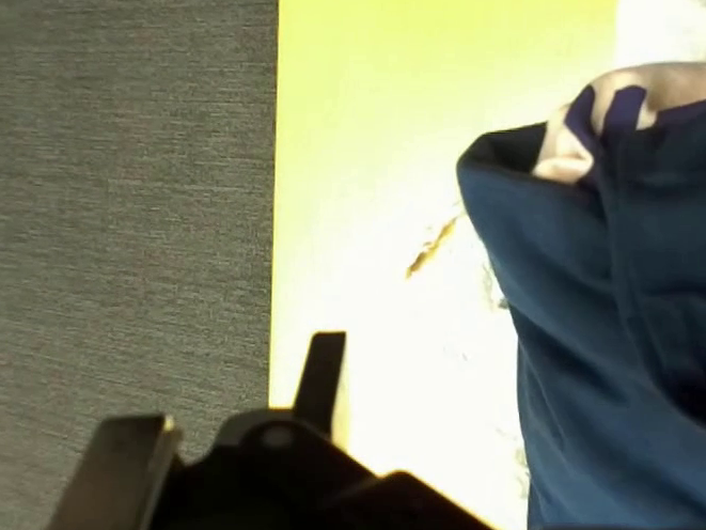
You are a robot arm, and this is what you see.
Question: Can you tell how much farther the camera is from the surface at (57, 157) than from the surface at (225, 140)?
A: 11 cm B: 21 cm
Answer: B: 21 cm

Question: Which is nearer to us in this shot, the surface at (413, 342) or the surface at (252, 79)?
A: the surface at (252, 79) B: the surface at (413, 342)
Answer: B: the surface at (413, 342)

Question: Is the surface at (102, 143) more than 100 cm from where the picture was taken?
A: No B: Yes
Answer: B: Yes

